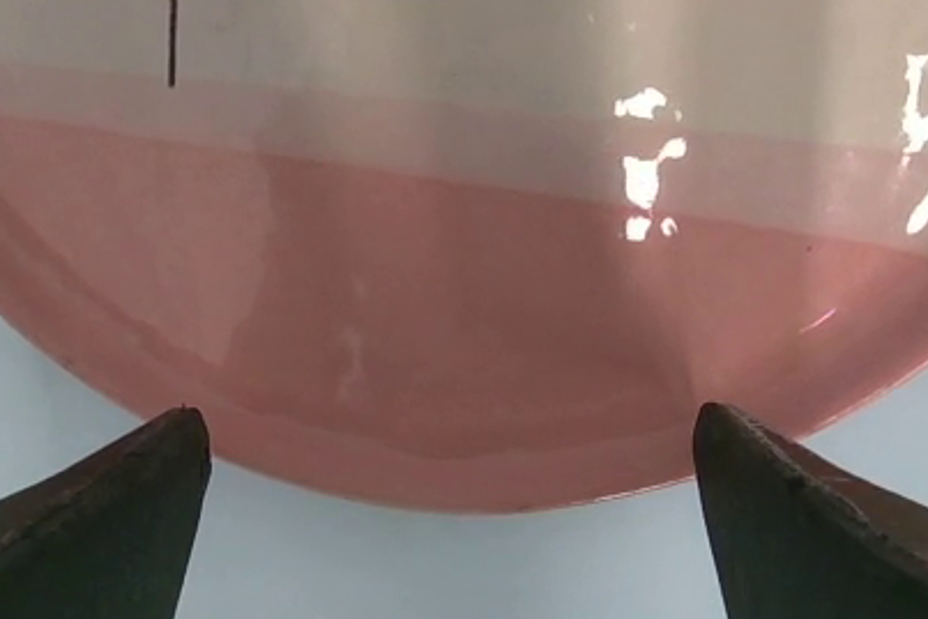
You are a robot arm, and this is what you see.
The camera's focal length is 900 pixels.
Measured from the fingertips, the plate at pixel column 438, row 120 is 2 inches away.
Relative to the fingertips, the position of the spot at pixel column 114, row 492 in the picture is lower.
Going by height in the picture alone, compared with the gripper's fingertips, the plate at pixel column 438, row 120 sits higher.
